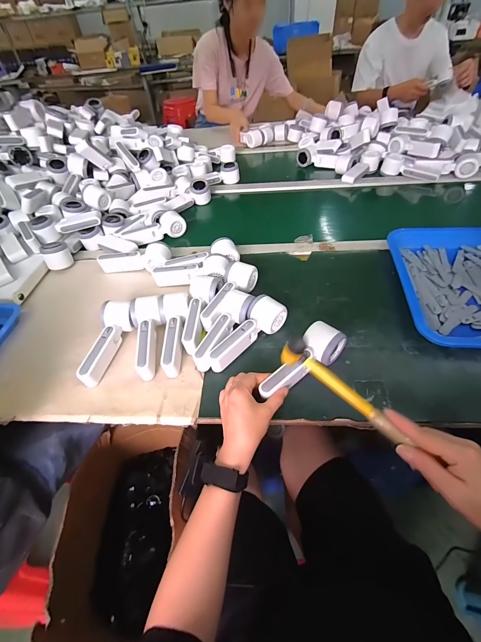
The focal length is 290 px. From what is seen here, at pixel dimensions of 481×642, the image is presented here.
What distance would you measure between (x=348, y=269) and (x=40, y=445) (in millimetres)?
745

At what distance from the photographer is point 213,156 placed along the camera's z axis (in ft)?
3.596

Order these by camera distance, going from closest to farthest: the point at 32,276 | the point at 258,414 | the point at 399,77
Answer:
the point at 258,414, the point at 32,276, the point at 399,77

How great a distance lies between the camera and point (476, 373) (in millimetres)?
441

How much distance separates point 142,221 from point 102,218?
10.2cm

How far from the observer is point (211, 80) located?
1.383 metres

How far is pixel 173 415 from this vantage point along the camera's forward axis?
444 millimetres

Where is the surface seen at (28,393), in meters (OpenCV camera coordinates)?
(-0.371, 0.127, 0.500)

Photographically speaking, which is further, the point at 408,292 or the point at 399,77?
the point at 399,77

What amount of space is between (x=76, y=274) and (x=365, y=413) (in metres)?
0.691

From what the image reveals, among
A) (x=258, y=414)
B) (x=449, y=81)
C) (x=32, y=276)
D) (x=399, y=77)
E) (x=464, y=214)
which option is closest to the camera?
(x=258, y=414)

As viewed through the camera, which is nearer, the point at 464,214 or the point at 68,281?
the point at 68,281

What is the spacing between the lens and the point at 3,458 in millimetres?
532

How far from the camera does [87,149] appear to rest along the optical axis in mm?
837

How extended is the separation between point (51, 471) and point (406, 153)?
1314 millimetres

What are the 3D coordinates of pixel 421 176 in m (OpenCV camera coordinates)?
(0.547, -0.436, 0.861)

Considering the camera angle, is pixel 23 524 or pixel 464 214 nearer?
pixel 23 524

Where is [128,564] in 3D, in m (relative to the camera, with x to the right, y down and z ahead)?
(-0.304, 0.660, 0.774)

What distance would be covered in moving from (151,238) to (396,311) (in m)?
0.605

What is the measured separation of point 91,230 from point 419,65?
1.816 metres

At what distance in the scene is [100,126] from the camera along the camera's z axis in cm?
97.7

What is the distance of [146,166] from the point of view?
0.914 metres

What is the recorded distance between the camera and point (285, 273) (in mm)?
647
